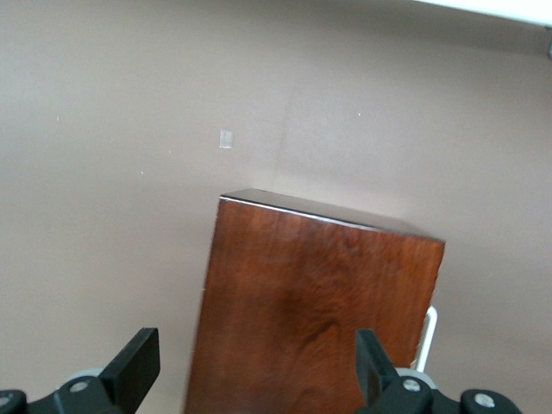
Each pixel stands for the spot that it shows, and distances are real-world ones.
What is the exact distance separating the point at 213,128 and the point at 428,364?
0.565m

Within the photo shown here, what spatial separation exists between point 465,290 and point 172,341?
536mm

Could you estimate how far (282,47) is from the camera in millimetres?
560

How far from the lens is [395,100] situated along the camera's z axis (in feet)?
1.815

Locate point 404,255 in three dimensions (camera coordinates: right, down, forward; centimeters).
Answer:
(13.8, 5.0, 36.8)

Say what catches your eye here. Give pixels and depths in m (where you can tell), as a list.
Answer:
- white loop handle [429, 332]
- brown tabletop [112, 172]: 0.606 m
- dark reddish-brown wooden box [315, 315]: 0.384 m

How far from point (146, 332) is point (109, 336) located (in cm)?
59.2

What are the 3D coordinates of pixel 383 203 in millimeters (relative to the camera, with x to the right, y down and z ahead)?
(179, -12, 571)

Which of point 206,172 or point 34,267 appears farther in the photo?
point 34,267

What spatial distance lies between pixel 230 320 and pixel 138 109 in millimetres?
415

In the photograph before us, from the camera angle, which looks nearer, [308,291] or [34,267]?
[308,291]

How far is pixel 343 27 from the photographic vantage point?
0.548 m

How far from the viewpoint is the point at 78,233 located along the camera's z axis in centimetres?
62.2

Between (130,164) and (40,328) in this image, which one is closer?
(130,164)

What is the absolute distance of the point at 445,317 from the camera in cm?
58.0

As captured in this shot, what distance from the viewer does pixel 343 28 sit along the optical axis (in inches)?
21.59

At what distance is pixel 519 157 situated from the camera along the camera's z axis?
546 mm

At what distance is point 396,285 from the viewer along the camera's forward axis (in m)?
0.372
